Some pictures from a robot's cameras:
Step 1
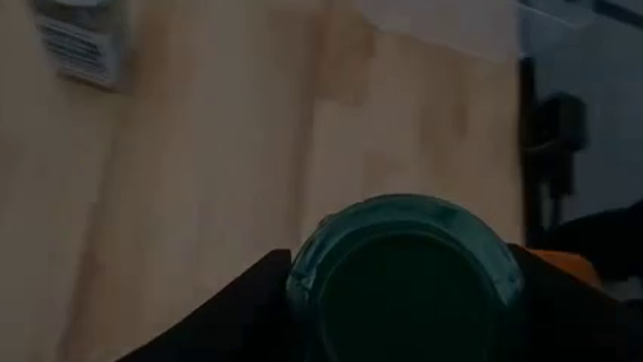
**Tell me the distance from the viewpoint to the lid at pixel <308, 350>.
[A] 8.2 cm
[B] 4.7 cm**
A

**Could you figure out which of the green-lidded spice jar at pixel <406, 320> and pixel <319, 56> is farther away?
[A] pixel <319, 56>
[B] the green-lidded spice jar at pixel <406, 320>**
A

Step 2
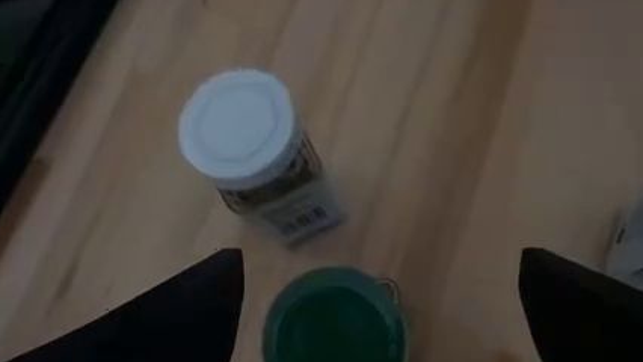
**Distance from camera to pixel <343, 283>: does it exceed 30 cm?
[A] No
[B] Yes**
A

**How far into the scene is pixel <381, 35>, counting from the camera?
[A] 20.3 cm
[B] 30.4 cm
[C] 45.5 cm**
B

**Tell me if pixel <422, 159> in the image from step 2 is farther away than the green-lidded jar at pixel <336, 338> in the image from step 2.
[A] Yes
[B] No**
A

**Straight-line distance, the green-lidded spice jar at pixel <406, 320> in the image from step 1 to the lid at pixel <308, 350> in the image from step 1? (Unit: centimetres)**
1.7 cm.

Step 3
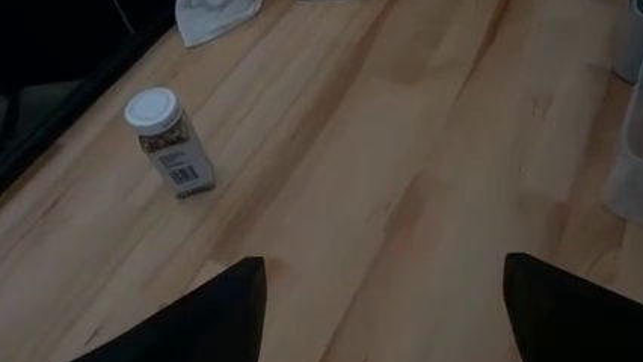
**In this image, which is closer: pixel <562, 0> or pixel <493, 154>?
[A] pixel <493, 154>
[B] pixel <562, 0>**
A

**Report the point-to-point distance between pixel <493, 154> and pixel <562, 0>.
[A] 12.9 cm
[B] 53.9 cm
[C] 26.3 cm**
C

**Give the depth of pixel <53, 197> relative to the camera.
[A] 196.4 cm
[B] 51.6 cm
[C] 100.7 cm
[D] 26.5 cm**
B

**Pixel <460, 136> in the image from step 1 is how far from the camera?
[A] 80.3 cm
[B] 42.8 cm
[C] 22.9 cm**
B

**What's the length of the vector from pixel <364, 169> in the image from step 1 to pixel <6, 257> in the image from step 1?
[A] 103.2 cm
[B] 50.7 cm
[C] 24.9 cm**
C

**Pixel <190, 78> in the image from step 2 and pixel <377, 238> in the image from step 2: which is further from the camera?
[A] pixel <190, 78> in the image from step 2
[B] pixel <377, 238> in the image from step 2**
A

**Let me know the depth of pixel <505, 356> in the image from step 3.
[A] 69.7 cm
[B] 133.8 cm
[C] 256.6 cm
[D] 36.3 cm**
D

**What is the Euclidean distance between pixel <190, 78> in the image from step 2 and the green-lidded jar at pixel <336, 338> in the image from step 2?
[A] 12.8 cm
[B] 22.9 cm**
B

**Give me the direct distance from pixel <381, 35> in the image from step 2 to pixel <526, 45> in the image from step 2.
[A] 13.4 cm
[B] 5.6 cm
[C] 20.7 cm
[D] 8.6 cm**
D

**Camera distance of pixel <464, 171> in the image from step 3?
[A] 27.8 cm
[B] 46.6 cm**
B

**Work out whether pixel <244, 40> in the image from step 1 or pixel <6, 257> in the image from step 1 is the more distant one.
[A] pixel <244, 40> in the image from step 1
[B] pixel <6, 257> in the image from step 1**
A

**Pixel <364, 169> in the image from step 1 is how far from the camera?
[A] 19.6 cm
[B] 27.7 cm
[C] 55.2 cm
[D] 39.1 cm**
D

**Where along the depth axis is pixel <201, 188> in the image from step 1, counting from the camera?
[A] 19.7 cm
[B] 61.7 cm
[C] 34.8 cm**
C

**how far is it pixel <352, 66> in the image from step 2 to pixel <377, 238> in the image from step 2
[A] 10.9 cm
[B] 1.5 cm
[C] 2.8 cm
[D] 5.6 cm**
A

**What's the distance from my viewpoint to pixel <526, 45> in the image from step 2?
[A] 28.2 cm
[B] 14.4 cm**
A

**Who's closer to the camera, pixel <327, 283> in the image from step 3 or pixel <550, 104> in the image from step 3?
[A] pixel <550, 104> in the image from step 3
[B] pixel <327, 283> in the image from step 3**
B

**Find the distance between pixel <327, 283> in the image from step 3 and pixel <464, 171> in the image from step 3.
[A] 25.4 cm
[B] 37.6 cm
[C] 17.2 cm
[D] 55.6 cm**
C

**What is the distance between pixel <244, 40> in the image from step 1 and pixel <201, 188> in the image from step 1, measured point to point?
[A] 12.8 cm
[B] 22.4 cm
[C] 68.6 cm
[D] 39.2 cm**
A

